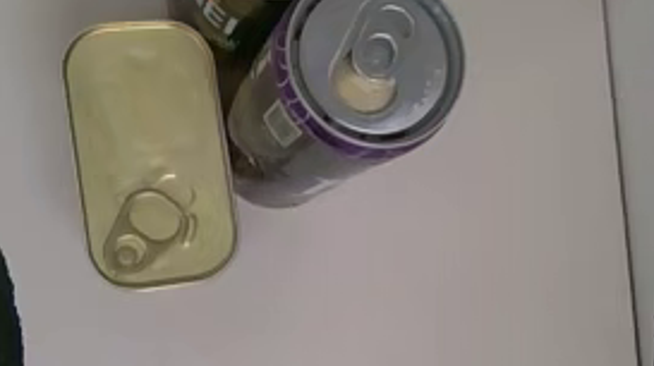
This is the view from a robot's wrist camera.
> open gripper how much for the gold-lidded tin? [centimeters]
Around 5.3cm across.
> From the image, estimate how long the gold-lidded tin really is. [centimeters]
About 9.9cm, I think.
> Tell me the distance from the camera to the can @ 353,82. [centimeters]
Roughly 27.3cm from the viewpoint.
